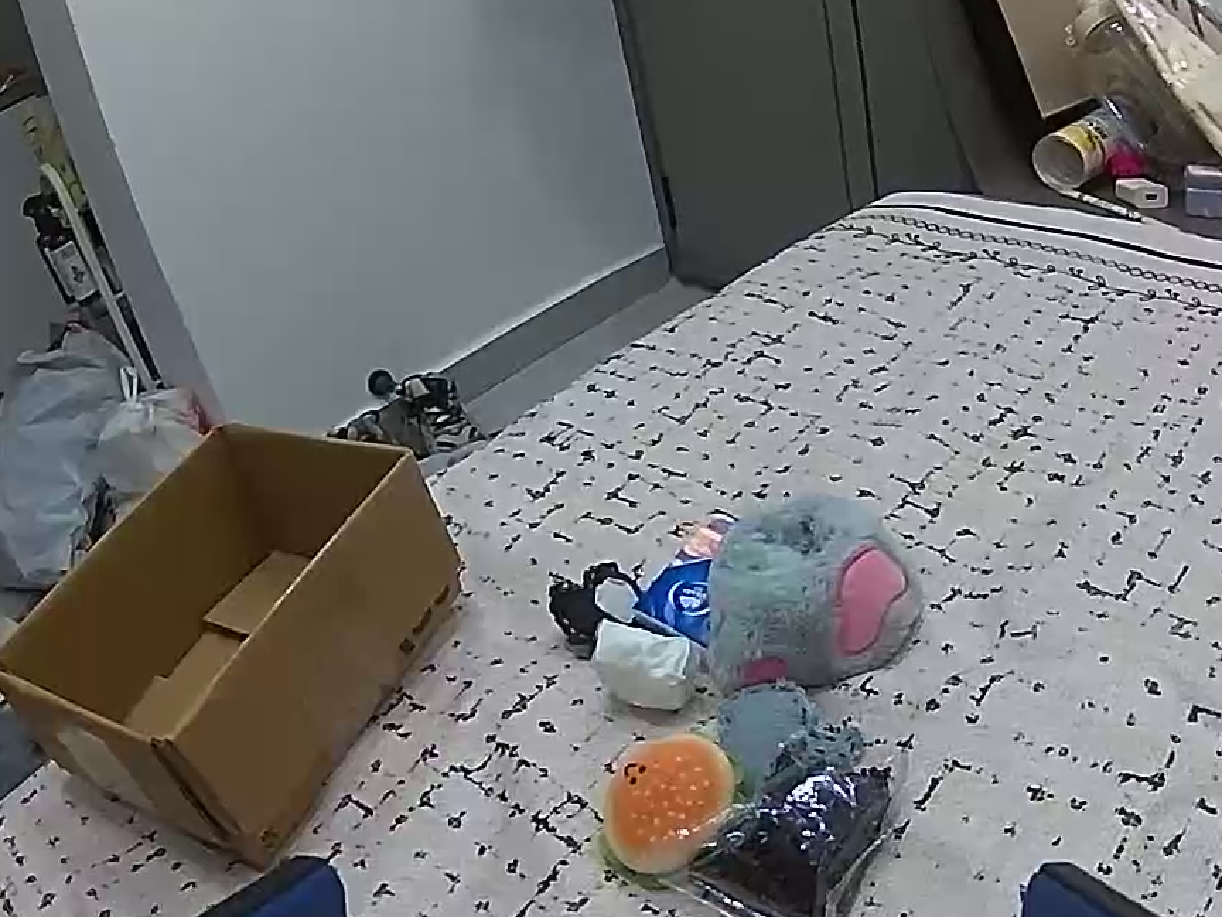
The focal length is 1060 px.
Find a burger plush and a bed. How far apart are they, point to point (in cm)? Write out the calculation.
Burger plush: at (668, 807), depth ≈ 40.9 cm
Bed: at (1146, 474), depth ≈ 53.3 cm
Difference across the image ≈ 29.9 cm
Depth difference = 53.3 - 40.9 = 12.4 cm
Straight-line distance = √(difference across the image² + depth difference²) = √(29.9² + 12.4²) = 32.4 cm
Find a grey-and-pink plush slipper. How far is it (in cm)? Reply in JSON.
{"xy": [813, 595], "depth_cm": 43.7}
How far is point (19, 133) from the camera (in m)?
1.963
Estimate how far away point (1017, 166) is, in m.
0.976
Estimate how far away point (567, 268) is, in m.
1.837
